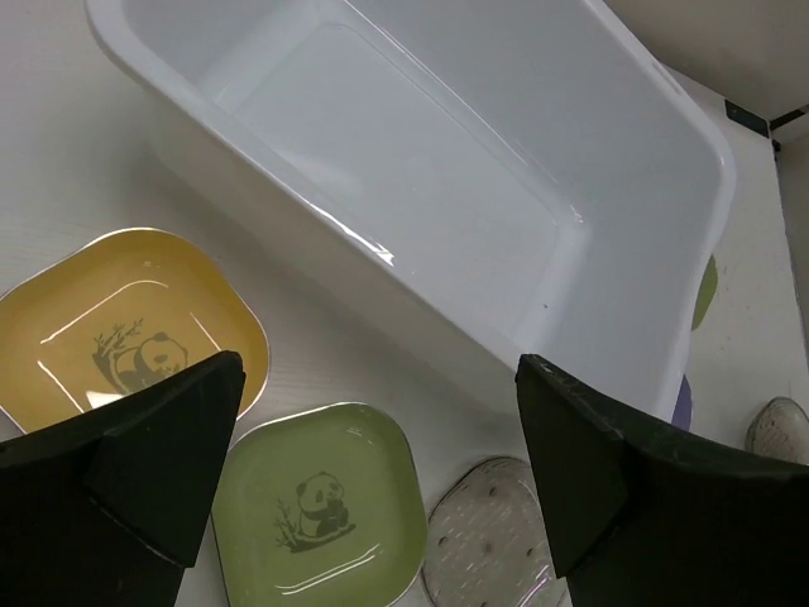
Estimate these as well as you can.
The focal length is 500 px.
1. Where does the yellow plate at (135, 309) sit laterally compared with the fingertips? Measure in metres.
0.171 left
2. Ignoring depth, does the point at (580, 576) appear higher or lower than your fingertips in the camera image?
lower
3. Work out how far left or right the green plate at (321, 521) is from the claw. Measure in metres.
0.048 left
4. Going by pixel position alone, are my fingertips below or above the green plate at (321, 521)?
above
